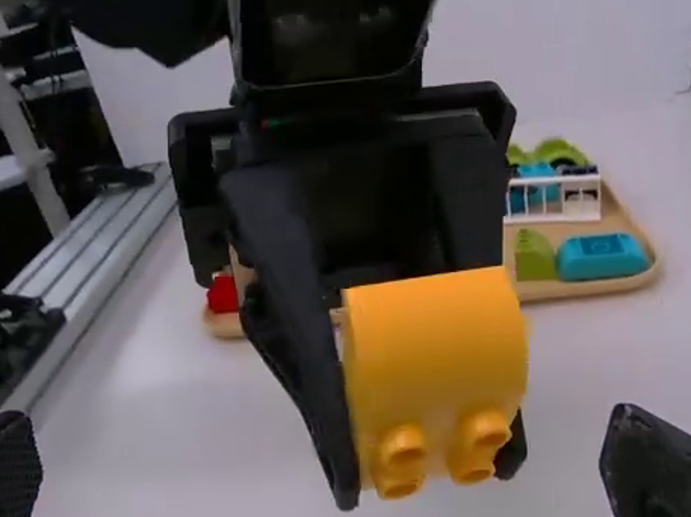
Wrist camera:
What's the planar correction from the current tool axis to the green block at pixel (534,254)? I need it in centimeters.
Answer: 17.3 cm right; 15.6 cm down
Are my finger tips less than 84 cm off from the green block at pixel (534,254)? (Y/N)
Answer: Y
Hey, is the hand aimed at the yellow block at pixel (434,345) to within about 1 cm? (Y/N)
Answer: N
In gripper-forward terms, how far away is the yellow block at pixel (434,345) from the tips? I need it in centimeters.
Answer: About 2.0 cm
